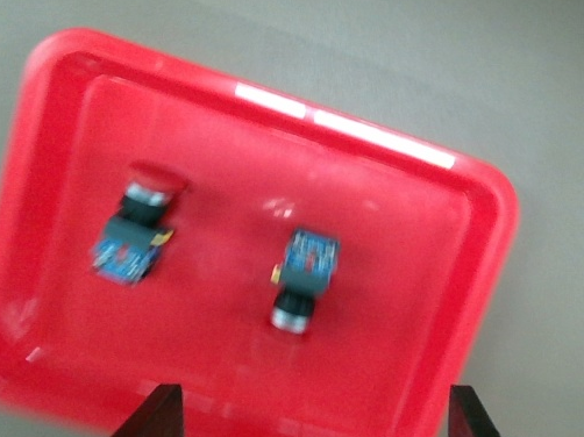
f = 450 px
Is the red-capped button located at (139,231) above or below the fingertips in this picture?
The red-capped button located at (139,231) appears above the fingertips in the picture.
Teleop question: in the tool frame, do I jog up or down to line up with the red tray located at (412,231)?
Move up.
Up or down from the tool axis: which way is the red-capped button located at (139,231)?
Shift up.
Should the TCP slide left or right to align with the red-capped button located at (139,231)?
I'd say left.
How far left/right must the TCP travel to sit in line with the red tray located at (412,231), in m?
It's 0.059 meters right.
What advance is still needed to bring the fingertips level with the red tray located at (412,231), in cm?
Around 17.2 centimeters forward.
